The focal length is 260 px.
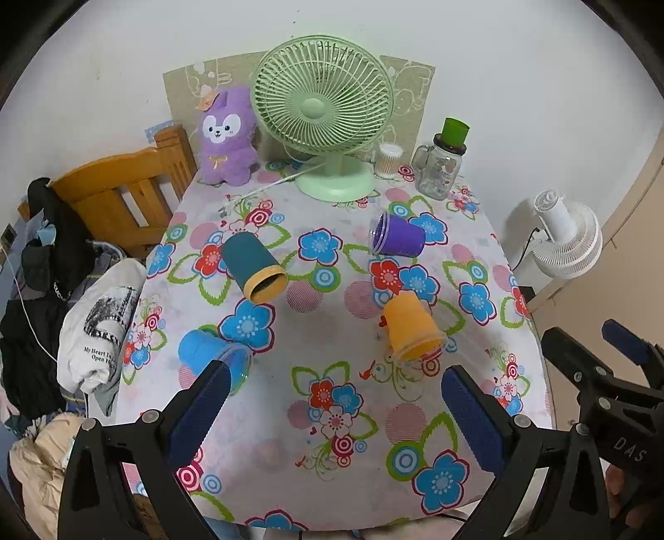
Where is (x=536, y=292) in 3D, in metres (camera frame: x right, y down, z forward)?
(1.279, 0.018, 1.239)

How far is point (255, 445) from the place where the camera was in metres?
0.27

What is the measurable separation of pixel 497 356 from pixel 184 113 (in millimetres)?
816

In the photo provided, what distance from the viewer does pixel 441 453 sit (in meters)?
0.27

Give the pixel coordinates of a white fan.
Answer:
[569, 241]

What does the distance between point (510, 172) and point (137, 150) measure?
108.4 centimetres

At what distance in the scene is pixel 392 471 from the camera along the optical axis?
0.26 meters

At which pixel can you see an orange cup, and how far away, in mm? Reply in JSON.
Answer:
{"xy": [411, 328], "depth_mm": 298}

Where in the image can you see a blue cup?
(212,357)

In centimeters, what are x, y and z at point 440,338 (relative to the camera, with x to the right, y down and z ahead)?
(12.8, 6.0, 28.7)

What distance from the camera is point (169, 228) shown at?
44.2 cm

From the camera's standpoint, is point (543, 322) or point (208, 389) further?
point (543, 322)

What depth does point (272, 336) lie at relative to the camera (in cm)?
34.6

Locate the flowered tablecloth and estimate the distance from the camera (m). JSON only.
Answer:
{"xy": [332, 436], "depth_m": 0.281}

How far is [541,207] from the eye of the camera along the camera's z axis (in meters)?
0.53

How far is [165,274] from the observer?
0.39 meters

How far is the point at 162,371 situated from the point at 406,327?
0.35 metres

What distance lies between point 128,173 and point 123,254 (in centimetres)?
37.0

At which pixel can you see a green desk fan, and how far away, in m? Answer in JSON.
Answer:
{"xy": [324, 112], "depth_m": 0.296}

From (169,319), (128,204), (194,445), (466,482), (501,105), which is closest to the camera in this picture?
(194,445)

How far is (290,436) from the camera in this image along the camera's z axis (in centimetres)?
27.8

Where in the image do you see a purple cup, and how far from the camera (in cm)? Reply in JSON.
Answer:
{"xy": [399, 239], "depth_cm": 38.5}

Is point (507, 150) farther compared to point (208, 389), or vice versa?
point (507, 150)
